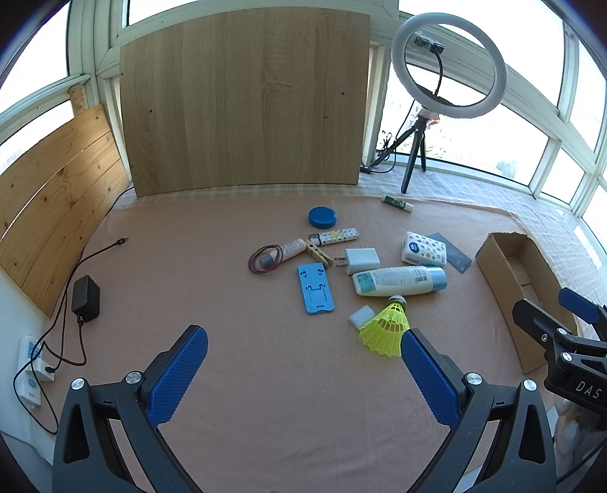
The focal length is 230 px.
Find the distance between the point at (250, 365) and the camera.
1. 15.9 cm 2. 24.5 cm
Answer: 2.
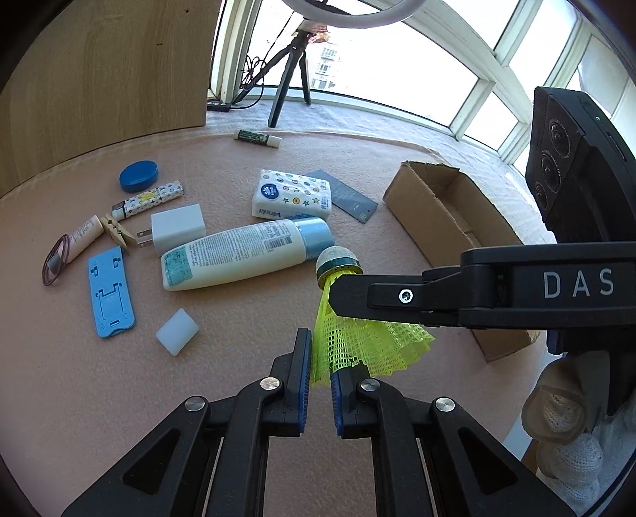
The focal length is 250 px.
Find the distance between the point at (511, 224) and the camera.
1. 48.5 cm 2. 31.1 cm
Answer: 1.
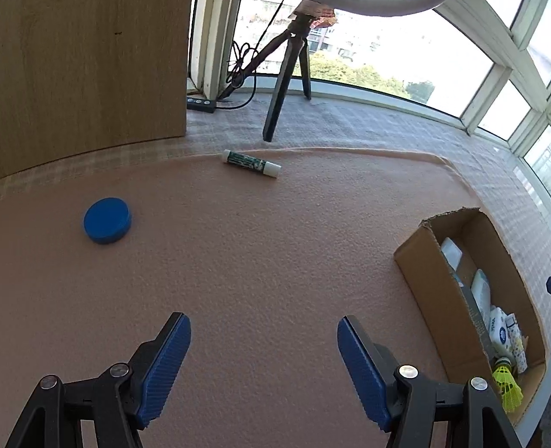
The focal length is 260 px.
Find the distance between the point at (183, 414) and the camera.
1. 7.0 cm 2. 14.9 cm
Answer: 2.
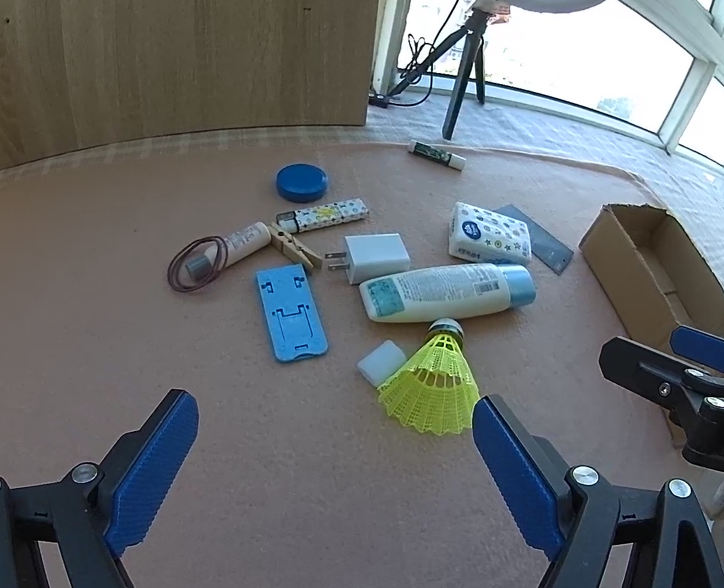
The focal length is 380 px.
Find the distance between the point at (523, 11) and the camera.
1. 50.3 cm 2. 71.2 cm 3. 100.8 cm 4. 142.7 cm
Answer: 1.
